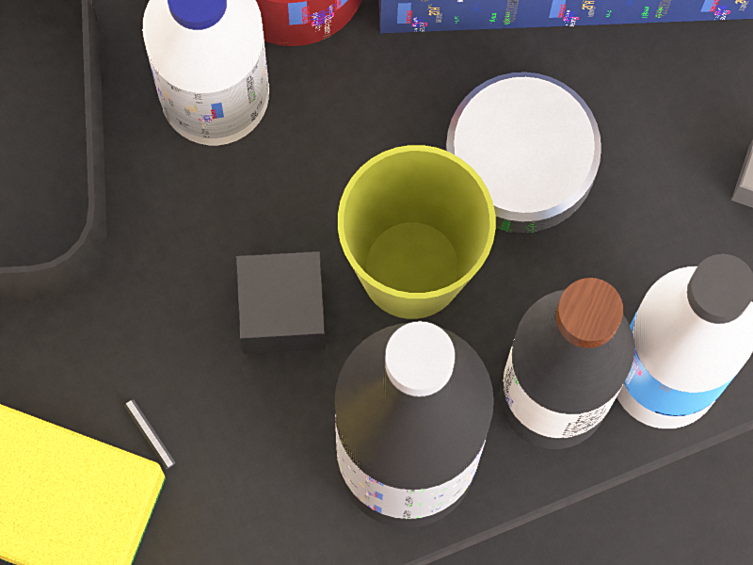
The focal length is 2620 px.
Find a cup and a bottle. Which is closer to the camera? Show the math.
Cup: at (415, 228), depth ≈ 145.7 cm
Bottle: at (411, 423), depth ≈ 120.3 cm
Depths: 120.3 < 145.7
Answer: bottle
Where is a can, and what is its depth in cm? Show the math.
Pixel: (528, 148)
Endpoints: (486, 81), (571, 214)
Size in the image = √((571 − 486)² + (214 − 81)²) = 158 px
Actual size ≈ 8.7 cm
Distance = focal length × actual size ÷ size in the image = 2620 × 8.7 ÷ 158 = 144.3 cm
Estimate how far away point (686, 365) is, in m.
1.290
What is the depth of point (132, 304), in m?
1.450
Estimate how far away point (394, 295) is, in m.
1.339
